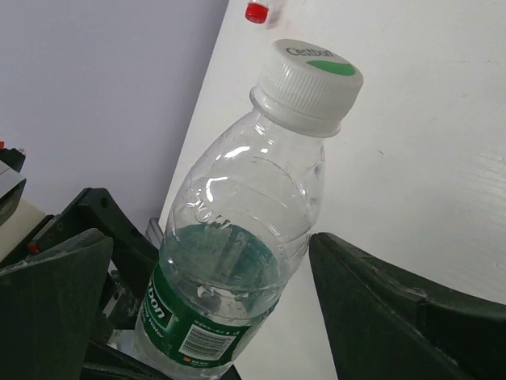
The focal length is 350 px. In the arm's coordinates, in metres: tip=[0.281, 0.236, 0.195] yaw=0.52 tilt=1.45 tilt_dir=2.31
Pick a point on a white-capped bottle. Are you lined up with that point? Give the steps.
White-capped bottle: at (244, 213)
Spot straight below the gripper: (209, 235)
Gap right in the picture ≈ 0.014 m
Gap up in the picture ≈ 0.007 m
Picture right, in the arm's axes = (cos(yaw), sin(yaw)) = (cos(0.52), sin(0.52)) = (0.868, 0.497)
Picture up, in the arm's axes = (-sin(yaw), cos(yaw)) = (-0.497, 0.868)
Move = gap right * picture right + gap up * picture up = 0.014 * (0.868, 0.497) + 0.007 * (-0.497, 0.868) = (0.009, 0.013) m
Target = tip + move = (0.281, 0.236) + (0.009, 0.013) = (0.290, 0.249) m
Distance to move = sqrt(0.009^2 + 0.013^2) = 0.016 m
Lined up (within 0.02 m)? 0.016 < 0.02, so yes
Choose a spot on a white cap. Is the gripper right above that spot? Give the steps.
White cap: at (306, 90)
Spot straight below the gripper: (209, 235)
Gap right in the picture ≈ 0.060 m
Gap up in the picture ≈ 0.036 m
Picture right, in the arm's axes = (cos(yaw), sin(yaw)) = (cos(0.52), sin(0.52)) = (0.868, 0.497)
Picture up, in the arm's axes = (-sin(yaw), cos(yaw)) = (-0.497, 0.868)
Move = gap right * picture right + gap up * picture up = 0.060 * (0.868, 0.497) + 0.036 * (-0.497, 0.868) = (0.034, 0.061) m
Target = tip + move = (0.281, 0.236) + (0.034, 0.061) = (0.315, 0.297) m
Distance to move = sqrt(0.034^2 + 0.061^2) = 0.070 m
Lined up (within 0.02 m)? 0.070 >= 0.02, so no
